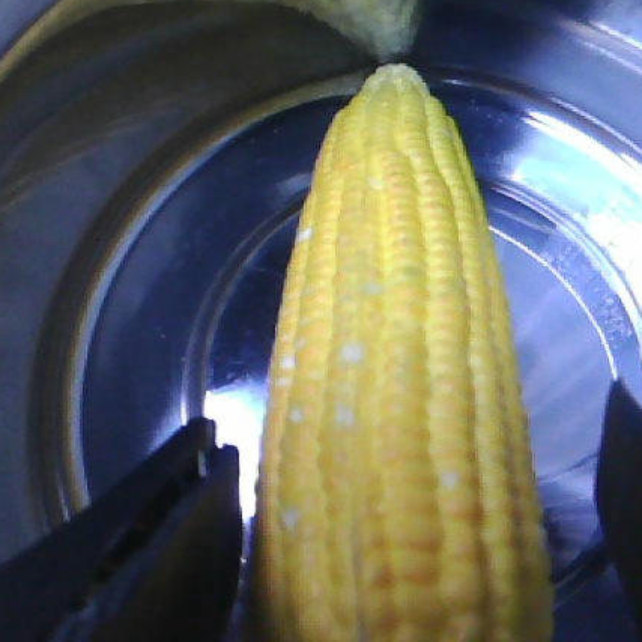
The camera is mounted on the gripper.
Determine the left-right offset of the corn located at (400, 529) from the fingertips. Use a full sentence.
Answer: The left/right displacement of the corn located at (400, 529) relative to the tool tip is 3 millimetres to the left.
